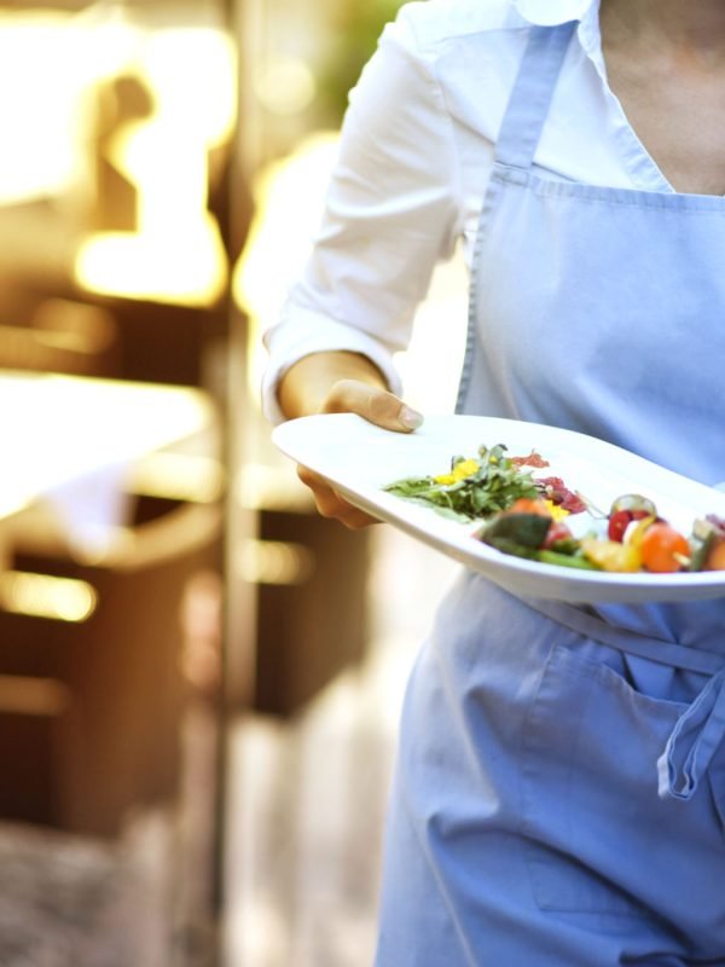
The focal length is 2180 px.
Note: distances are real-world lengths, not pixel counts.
Prompt: Quick check: how far is the spot at pixel (520, 208) from the spot at pixel (622, 676)? Roughly is fine. Say it as you would aloud.
Response: Forty-five centimetres.

Prompt: So how far is the apron neck strap at pixel (532, 94) from the yellow pepper piece at pixel (612, 555)? Roughly is fine. Say it as you would aloud.
Response: Fifty-two centimetres.

Prompt: Report the depth value at the apron neck strap. Roughly is fine. Say it as you would aloud.
Response: Two hundred five centimetres.

Prompt: Please report the distance between the lens and the yellow pepper piece at pixel (612, 555). Roughly is fine. Say it as you would aloud.
Response: One hundred seventy-five centimetres.

Prompt: How far away from the viewer does the spot at pixel (349, 267) sit? Roughly is fine. Say it as you would aloud.
Response: Two hundred twenty-four centimetres.

Prompt: How distant is the spot at pixel (349, 267) from the spot at pixel (573, 671)? Roughly is fine. Say it as you would aloud.
Response: Fifty-one centimetres.

Prompt: How far back from the lens is the spot at pixel (573, 671)? Roughly is fine. Say it as you would aloud.
Response: One hundred ninety-nine centimetres.

